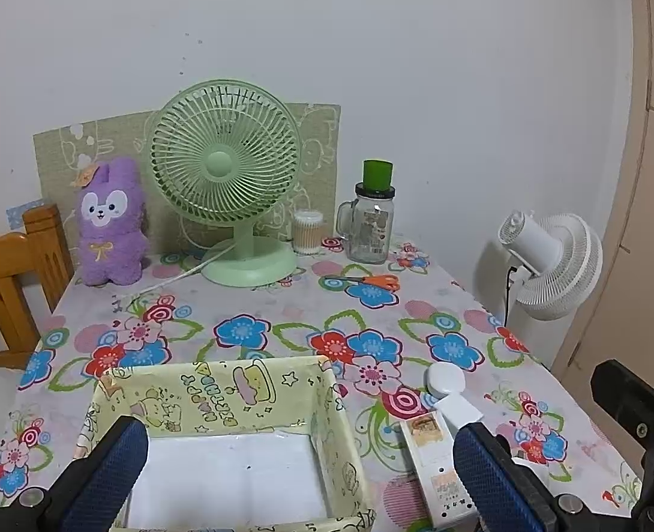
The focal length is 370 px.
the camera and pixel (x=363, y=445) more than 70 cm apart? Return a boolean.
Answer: false
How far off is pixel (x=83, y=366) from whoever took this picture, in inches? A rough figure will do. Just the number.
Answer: 15
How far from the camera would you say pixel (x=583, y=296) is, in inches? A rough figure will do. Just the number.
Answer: 28
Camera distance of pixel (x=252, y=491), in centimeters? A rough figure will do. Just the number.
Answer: 27
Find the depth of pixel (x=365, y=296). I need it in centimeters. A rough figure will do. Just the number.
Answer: 58
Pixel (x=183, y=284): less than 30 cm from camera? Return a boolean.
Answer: false
